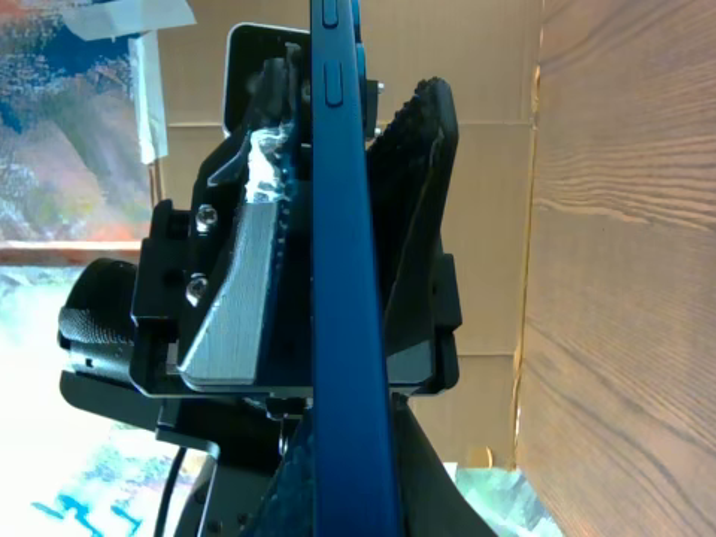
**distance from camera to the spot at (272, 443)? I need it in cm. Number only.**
22.1

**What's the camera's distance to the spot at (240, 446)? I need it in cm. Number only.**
21.4

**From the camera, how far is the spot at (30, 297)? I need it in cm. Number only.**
78.7

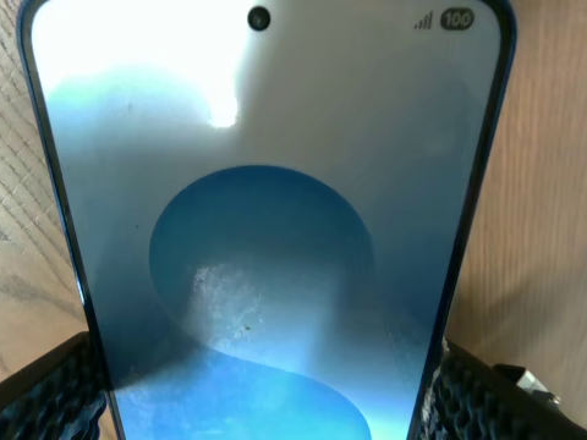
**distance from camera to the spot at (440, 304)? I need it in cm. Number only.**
8.3

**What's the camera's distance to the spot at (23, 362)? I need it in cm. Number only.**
24.1

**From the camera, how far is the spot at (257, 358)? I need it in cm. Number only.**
8.8

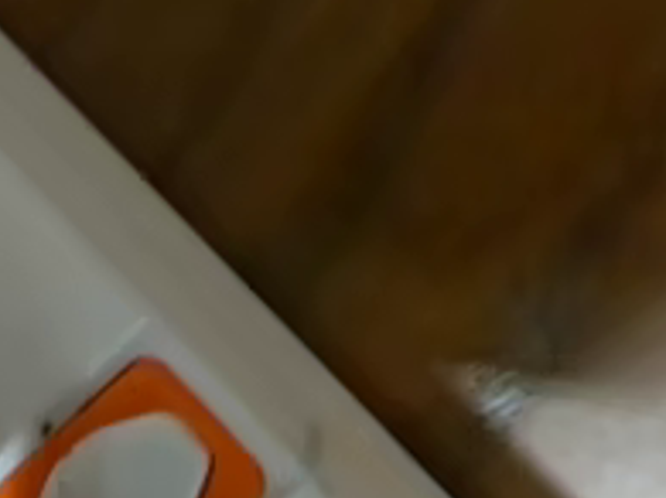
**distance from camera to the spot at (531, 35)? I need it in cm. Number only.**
9.9

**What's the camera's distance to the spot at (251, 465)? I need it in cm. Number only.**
9.6

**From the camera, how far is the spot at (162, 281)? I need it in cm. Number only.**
9.9

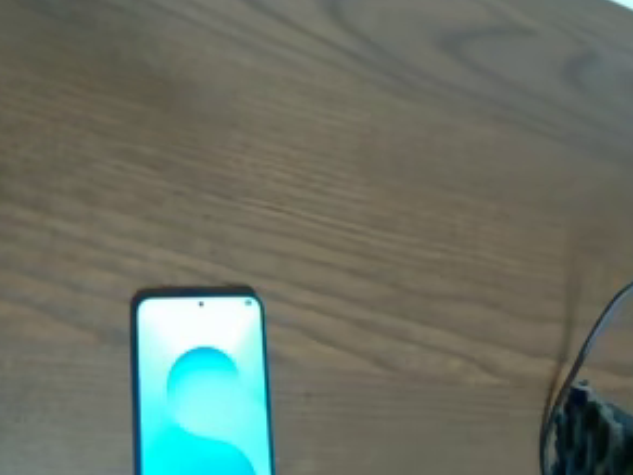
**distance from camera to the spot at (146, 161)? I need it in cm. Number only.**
38.4

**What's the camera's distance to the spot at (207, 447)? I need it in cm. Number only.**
36.5

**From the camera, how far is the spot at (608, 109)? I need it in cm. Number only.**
62.3

